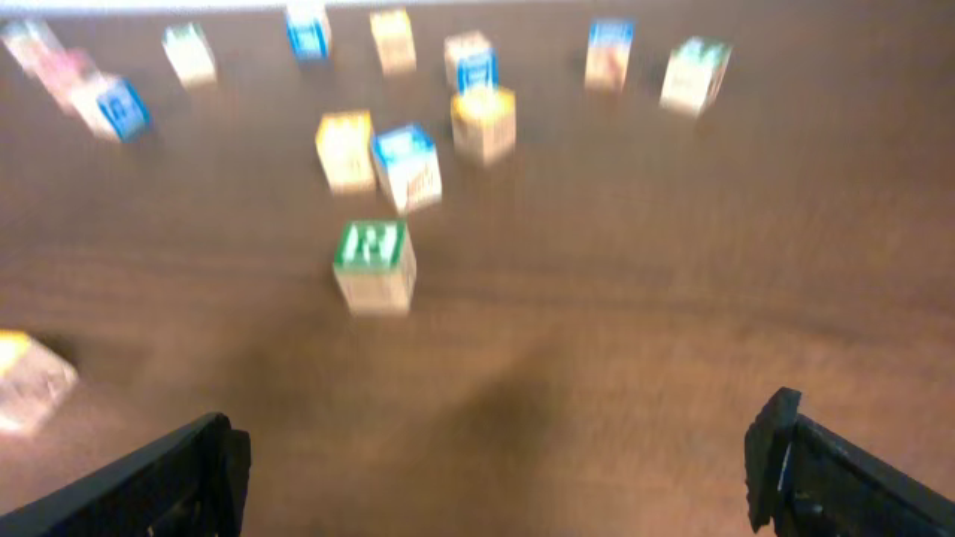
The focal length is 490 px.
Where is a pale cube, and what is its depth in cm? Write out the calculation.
Position in the image: (376, 267)
Edge pixels: (374, 221), (374, 312)
Span in pixels = 312 - 221 = 91 px
Actual span: about 4.4 cm
Depth = focal length * actual span / span in pixels = 490 * 4.4 / 91 = 23.7 cm
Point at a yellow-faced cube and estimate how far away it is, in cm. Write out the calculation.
Position in the image: (343, 136)
Edge pixels: (342, 111), (347, 192)
Span in pixels = sqrt((347 - 342)^2 + (192 - 111)^2) = 81 px
Actual span: about 4.9 cm
Depth = focal length * actual span / span in pixels = 490 * 4.9 / 81 = 29.6 cm
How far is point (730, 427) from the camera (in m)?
0.187
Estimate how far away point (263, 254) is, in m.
0.270
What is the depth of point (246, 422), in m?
0.202
